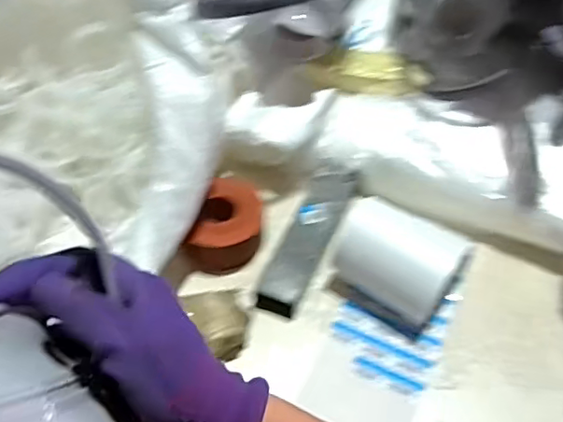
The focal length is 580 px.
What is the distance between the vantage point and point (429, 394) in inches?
21.22

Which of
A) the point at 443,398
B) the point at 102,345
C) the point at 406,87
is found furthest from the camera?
the point at 406,87

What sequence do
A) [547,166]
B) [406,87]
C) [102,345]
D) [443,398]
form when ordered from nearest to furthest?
[102,345]
[443,398]
[547,166]
[406,87]

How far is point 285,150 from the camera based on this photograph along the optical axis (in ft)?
2.262

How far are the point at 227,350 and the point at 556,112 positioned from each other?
45.6 centimetres

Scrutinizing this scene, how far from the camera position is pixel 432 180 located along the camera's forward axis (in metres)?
0.652

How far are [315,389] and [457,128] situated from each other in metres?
0.331

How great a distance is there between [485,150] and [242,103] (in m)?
0.292

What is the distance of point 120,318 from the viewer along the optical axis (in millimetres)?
306

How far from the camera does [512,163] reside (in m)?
0.630

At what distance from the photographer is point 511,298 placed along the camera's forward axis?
0.612 meters

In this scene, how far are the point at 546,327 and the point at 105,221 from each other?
0.488m

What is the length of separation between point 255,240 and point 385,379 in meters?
0.207

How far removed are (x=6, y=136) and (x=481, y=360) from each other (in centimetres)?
54.1

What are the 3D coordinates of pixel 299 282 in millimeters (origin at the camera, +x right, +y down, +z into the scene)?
(19, 75, 608)

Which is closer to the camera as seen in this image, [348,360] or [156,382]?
[156,382]

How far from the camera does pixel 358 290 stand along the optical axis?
23.83 inches

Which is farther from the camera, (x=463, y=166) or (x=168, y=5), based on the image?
(x=463, y=166)

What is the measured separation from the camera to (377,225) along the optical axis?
0.596 metres

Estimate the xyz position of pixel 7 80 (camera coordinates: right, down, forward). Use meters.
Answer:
(-0.292, -0.139, 0.625)

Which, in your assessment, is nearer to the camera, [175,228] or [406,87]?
[175,228]

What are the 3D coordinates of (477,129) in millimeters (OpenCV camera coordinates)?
(222, -93, 650)

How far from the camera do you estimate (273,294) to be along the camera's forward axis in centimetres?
59.1
